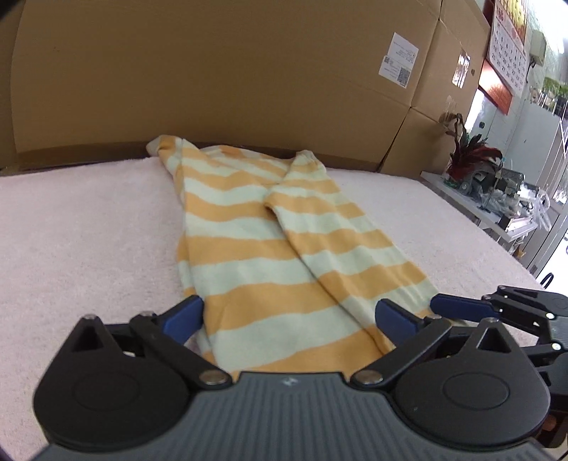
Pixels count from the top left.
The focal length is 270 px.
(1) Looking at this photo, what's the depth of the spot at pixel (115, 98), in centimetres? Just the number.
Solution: 24.4
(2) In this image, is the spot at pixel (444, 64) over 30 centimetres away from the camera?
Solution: yes
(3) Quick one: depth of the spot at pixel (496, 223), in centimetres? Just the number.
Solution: 45.4
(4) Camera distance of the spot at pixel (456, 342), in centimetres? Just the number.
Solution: 7.8
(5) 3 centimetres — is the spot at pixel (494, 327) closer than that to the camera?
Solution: no
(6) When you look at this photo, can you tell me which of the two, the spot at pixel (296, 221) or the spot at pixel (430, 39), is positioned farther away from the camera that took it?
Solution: spot at pixel (430, 39)
